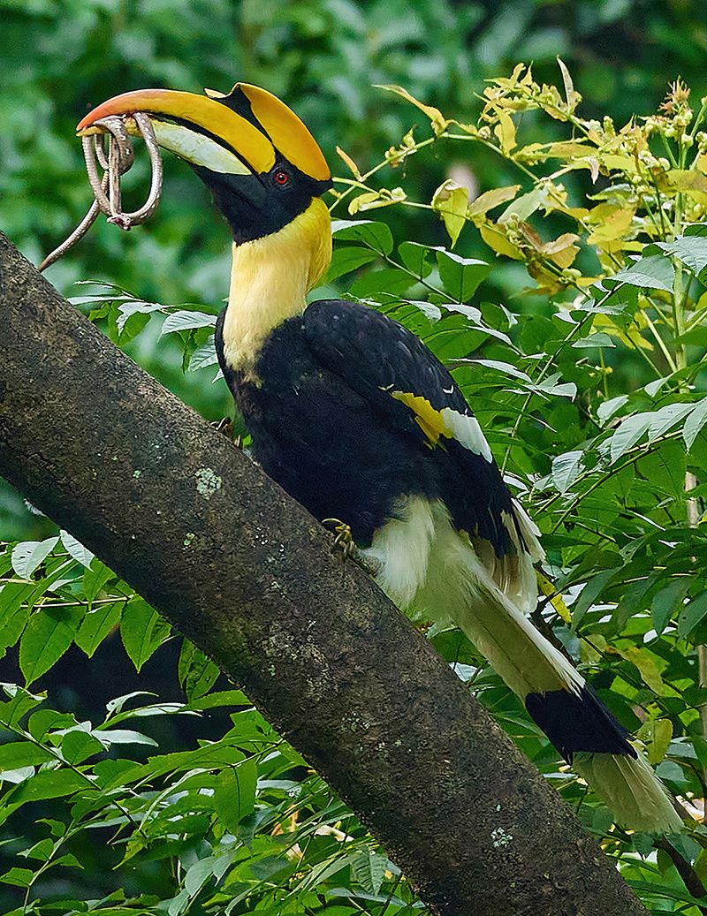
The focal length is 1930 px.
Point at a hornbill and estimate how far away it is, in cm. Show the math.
Position in the image: (380, 423)
Edge pixels: (165, 94), (649, 830)
Apparent span = √((649 - 165)² + (830 - 94)²) = 881 px
True span ≈ 97.0 cm
Distance from the camera = focal length × true span / apparent span = 1930 × 97.0 / 881 = 212.5 cm
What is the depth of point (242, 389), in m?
2.128
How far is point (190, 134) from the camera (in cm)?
207.4
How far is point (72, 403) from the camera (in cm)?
168.3
